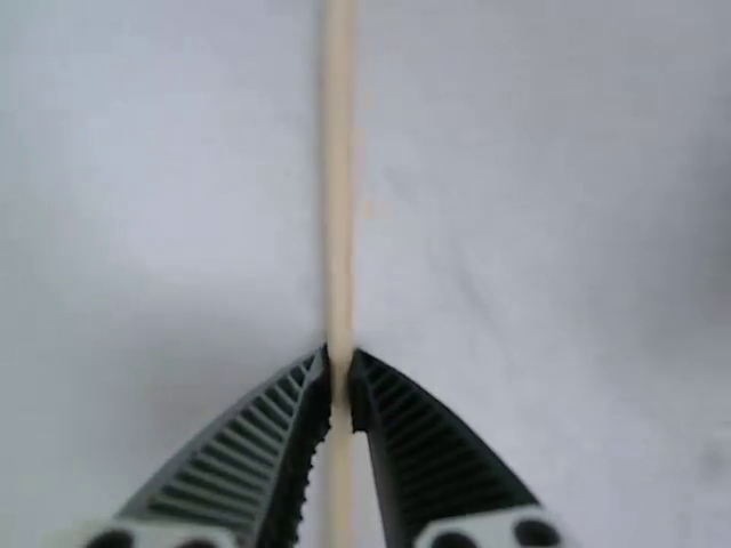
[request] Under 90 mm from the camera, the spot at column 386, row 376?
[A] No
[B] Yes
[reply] [A] No
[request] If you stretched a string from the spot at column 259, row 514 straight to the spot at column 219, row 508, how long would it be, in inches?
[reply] 0.3 in
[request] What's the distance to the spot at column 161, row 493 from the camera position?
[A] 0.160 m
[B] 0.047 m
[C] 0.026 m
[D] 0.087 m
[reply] [D] 0.087 m
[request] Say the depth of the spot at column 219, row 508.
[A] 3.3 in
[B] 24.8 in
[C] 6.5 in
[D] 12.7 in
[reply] [A] 3.3 in
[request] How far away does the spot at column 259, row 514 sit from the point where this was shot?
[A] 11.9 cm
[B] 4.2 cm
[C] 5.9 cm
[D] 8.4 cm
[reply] [D] 8.4 cm
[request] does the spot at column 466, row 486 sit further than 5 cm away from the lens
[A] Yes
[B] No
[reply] [A] Yes
